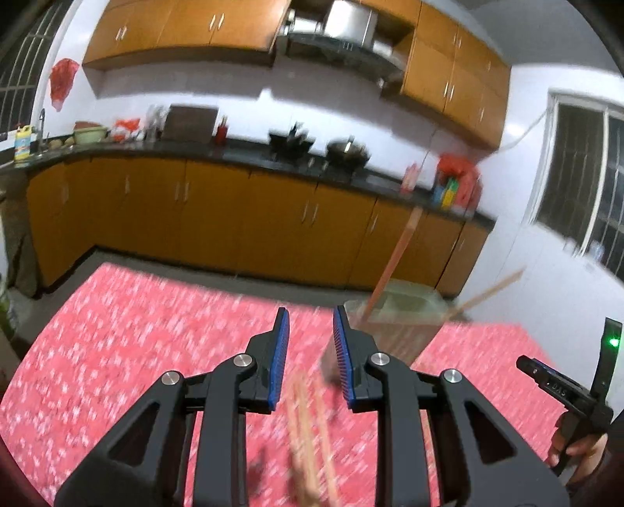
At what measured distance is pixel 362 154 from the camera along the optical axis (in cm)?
148.0

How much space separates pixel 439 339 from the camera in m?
0.46

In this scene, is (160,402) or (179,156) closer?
(160,402)

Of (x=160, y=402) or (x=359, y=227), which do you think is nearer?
(x=160, y=402)

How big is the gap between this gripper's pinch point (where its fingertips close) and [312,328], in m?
0.29

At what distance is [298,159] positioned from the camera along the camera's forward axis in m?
1.49

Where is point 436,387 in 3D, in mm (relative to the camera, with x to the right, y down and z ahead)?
(43, 47, 66)

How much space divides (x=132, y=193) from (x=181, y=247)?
49.2 centimetres

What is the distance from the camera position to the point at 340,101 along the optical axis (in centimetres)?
160.2

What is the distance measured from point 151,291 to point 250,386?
39.4 cm

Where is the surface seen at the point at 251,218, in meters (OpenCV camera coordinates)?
(-0.345, -0.199, 1.358)

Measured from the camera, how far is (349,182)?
136.5 cm

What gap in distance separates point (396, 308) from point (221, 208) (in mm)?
1212

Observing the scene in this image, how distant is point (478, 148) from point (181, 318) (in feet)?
8.60

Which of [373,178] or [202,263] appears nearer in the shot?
[202,263]

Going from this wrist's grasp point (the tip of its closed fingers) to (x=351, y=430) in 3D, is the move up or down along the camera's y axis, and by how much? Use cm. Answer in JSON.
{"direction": "down", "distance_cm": 19.0}

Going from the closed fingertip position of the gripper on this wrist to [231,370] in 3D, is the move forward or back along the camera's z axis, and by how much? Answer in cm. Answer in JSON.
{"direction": "back", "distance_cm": 5.9}

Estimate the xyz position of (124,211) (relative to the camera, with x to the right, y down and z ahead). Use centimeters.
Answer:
(-119.8, -26.8, 118.2)

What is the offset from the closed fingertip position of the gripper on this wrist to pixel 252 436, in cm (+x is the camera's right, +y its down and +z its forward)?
(-6.6, 17.2, 7.7)

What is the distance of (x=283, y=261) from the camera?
1521mm

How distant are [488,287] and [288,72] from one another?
2.35 m

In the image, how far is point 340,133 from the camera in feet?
5.63

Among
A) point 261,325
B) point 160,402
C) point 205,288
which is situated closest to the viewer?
point 160,402

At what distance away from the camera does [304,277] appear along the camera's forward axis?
1.60m

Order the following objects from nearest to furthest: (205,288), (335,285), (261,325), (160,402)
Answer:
(160,402), (261,325), (205,288), (335,285)

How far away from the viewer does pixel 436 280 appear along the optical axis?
1791mm

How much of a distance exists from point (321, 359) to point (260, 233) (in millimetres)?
1151
